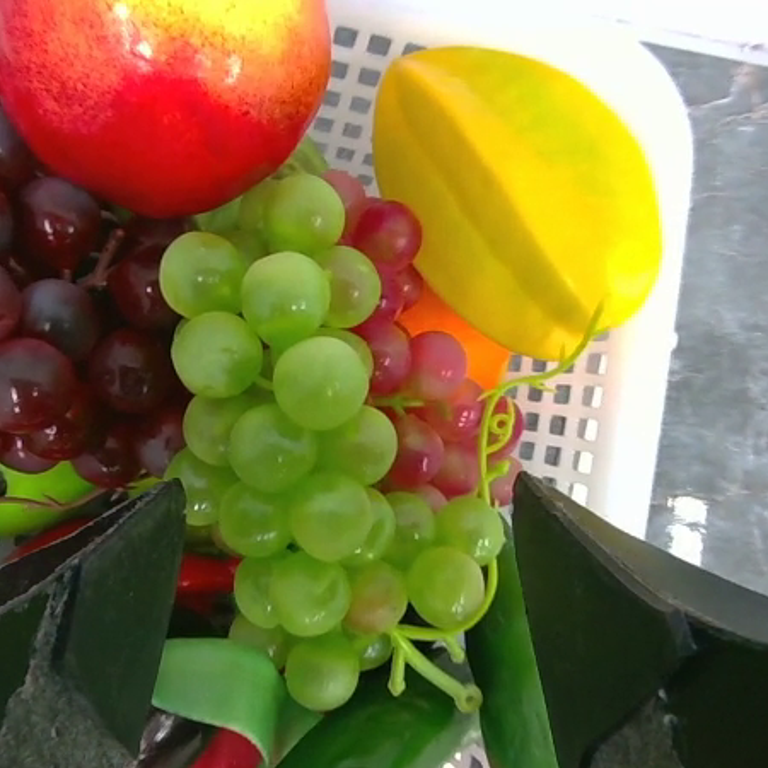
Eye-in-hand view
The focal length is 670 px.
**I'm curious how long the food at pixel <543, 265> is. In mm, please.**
86 mm

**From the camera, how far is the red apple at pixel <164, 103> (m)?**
0.128 m

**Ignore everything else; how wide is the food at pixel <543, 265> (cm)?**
6.0 cm

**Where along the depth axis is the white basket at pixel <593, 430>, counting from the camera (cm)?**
20.2 cm

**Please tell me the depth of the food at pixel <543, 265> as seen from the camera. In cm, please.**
17.2 cm

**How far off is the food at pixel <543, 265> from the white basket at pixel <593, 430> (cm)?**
5.8 cm

